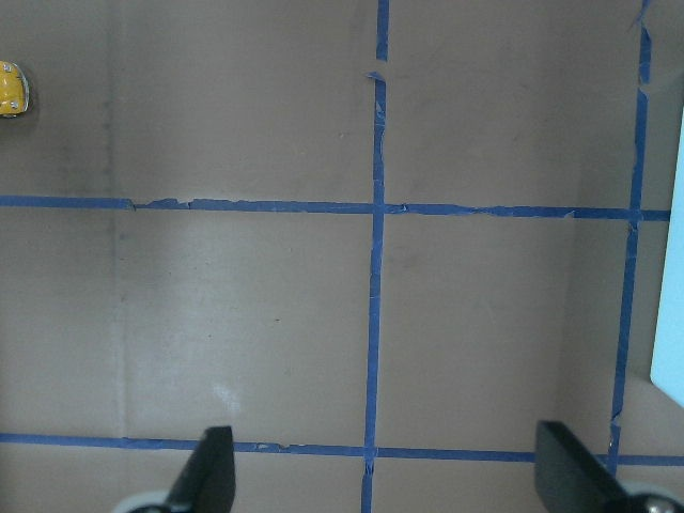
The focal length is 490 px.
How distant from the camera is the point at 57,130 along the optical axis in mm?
465

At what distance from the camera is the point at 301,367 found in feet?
1.584

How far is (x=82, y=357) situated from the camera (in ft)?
1.603

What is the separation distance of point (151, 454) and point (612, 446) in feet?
1.506

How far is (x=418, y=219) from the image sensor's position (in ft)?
1.520

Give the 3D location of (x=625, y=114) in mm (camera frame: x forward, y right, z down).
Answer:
(447, 252, -126)

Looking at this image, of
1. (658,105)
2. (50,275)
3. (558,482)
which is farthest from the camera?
(50,275)

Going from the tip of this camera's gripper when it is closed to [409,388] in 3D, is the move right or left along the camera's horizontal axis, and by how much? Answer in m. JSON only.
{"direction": "right", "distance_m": 0.049}

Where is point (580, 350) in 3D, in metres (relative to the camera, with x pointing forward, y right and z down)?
(0.472, 0.223, 0.093)

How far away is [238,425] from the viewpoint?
0.492 metres

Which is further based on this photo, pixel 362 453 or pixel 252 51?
pixel 362 453

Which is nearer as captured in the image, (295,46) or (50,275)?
(295,46)

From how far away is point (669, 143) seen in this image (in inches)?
17.68

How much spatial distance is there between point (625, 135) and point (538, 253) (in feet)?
0.435

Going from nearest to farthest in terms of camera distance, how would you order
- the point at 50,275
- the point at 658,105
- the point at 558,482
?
1. the point at 558,482
2. the point at 658,105
3. the point at 50,275

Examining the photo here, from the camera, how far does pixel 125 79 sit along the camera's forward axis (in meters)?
0.457

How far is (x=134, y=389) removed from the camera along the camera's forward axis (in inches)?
19.33

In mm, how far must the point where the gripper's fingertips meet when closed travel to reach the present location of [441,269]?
321

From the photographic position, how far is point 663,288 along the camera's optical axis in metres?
0.461

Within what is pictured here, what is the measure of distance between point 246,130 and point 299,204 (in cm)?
8.4

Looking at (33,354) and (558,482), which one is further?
(33,354)

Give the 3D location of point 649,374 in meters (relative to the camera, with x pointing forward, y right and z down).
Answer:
(0.473, 0.289, 0.117)

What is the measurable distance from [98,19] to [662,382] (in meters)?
0.616

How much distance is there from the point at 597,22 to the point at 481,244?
22.2 centimetres

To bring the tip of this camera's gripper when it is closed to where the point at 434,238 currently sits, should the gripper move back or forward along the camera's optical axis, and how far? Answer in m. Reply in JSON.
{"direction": "forward", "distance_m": 0.305}

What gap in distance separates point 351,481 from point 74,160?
0.412 metres

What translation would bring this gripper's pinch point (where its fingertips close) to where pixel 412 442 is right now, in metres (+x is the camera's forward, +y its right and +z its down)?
(0.328, 0.052, 0.128)
